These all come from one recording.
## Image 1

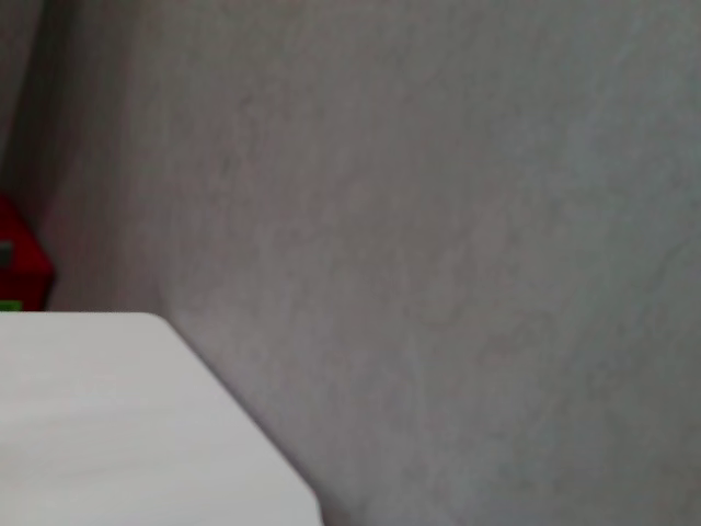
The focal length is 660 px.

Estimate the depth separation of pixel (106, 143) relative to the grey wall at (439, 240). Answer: 19.0 inches
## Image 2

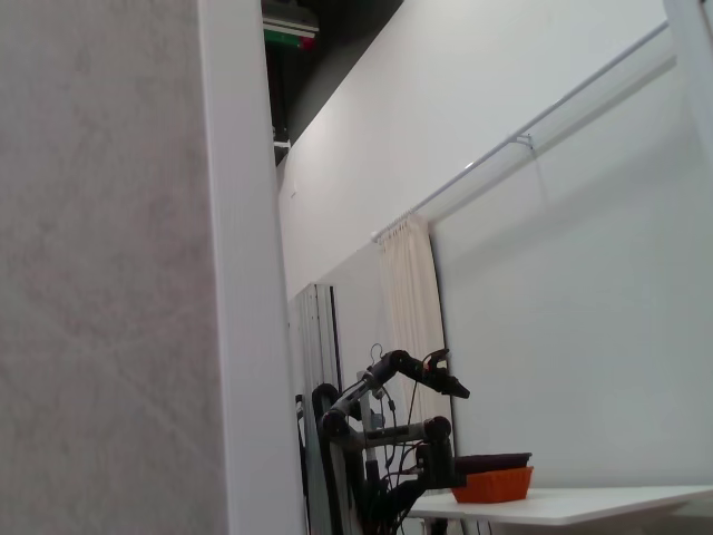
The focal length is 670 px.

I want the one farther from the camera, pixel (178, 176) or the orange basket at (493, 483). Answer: the orange basket at (493, 483)
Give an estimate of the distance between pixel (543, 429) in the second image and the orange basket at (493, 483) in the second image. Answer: 25.8 inches
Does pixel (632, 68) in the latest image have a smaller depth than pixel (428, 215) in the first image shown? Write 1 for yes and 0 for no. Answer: 0
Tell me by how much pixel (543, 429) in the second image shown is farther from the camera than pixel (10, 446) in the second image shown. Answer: 95.7 inches
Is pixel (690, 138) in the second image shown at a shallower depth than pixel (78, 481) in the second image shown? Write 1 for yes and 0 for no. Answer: 0
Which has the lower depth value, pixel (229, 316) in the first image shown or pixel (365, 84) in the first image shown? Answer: pixel (365, 84) in the first image shown
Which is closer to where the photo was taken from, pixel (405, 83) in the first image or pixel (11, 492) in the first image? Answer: pixel (11, 492) in the first image
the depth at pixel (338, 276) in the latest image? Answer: 193.8 inches
